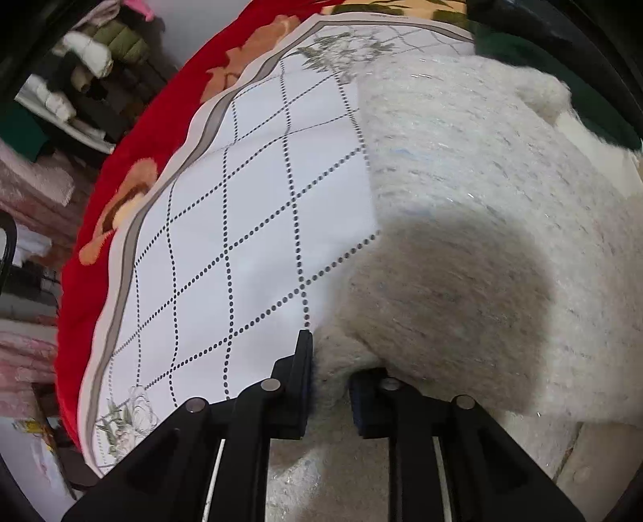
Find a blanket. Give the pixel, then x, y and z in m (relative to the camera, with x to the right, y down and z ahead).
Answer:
(133, 137), at (-0.289, -0.205, 0.250)

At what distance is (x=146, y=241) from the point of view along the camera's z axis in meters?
0.186

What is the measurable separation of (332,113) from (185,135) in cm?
17.3

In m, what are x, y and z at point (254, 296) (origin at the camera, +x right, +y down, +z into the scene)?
(-0.041, 0.015, 0.144)

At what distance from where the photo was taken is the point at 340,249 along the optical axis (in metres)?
0.135

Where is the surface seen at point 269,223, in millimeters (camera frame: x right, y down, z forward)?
(-34, -31, 154)

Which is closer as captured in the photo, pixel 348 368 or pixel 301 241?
pixel 348 368

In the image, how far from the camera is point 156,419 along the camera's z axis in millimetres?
136

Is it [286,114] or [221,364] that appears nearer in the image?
[221,364]

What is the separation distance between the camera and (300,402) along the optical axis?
2.84 inches

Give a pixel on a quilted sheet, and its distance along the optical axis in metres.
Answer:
[249, 225], 0.158 metres

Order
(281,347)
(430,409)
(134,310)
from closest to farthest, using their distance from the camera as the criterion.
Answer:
(430,409), (281,347), (134,310)

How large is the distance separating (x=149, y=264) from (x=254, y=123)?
0.534 feet

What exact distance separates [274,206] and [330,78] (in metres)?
0.161

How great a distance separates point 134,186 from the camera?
218mm

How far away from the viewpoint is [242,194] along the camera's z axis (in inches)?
6.51

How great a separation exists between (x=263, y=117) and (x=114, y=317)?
25.1cm

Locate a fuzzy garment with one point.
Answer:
(474, 225)

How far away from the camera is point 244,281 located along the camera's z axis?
0.149 metres

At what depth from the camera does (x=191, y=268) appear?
0.542 ft
